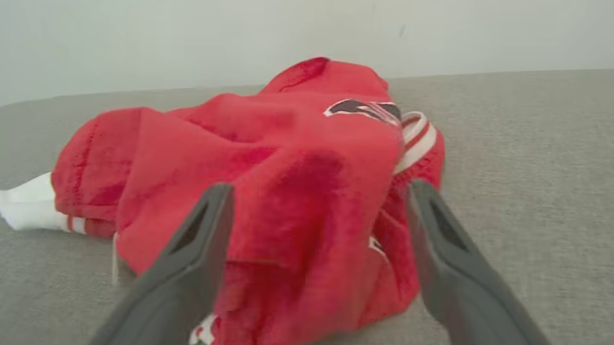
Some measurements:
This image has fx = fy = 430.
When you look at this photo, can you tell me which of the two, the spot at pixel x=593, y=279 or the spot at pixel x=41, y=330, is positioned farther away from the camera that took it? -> spot at pixel x=41, y=330
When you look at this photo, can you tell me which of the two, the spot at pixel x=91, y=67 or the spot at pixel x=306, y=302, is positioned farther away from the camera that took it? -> spot at pixel x=91, y=67
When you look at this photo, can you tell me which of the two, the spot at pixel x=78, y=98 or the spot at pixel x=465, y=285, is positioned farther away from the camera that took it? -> spot at pixel x=78, y=98
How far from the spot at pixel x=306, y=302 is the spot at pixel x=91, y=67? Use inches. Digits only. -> 29.1
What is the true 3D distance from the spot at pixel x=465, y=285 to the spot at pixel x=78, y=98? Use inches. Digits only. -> 23.1
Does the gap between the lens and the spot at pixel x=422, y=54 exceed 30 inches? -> no
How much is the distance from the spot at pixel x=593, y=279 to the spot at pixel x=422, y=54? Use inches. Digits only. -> 17.8
